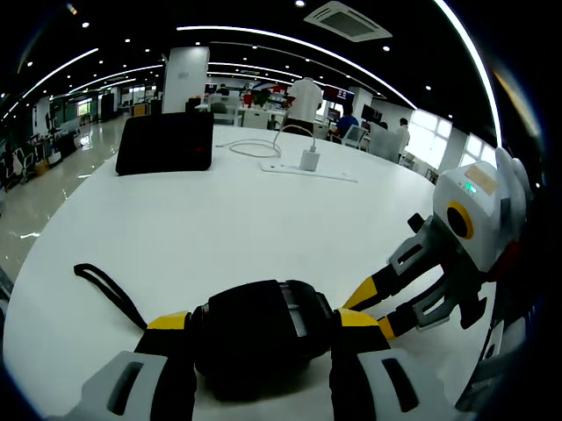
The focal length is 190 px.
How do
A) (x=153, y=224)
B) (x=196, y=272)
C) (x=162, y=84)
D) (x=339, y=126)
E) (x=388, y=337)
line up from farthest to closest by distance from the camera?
(x=162, y=84) → (x=339, y=126) → (x=153, y=224) → (x=196, y=272) → (x=388, y=337)

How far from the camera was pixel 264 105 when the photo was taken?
321.1cm

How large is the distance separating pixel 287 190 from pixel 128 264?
296 mm

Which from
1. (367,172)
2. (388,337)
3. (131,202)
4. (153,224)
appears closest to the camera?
(388,337)

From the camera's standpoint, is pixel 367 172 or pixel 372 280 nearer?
pixel 372 280

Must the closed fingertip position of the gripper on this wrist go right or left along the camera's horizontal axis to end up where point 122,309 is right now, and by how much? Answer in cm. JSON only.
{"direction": "left", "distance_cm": 11.9}

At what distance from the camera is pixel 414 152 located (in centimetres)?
419.4

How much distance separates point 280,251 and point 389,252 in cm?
18.9

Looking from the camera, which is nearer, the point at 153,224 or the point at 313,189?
the point at 153,224

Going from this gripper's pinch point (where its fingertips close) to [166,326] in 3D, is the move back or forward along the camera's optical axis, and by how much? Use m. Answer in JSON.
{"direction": "back", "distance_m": 0.039}

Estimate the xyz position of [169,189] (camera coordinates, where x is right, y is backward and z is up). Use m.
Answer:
(-0.174, -0.290, 0.058)

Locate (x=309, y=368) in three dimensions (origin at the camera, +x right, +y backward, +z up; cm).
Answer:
(3.4, -11.8, -12.2)

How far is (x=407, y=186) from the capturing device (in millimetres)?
671

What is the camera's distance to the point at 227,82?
484.9 cm

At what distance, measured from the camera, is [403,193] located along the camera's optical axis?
1.826ft

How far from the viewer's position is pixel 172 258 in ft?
0.606

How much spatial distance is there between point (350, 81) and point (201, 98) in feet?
15.945

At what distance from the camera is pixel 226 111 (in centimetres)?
246.9

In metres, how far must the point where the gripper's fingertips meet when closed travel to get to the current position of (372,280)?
0.102

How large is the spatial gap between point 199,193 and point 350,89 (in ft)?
23.723

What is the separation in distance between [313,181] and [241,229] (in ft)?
0.814

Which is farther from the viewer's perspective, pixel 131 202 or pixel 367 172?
pixel 367 172

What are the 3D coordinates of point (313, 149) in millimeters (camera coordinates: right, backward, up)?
(116, -451, 192)

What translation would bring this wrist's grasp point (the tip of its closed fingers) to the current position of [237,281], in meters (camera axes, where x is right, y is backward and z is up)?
(-0.036, -0.065, 0.000)

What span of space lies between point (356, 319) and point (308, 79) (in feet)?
11.013

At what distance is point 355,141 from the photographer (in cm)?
265.5

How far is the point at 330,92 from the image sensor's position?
3.049m
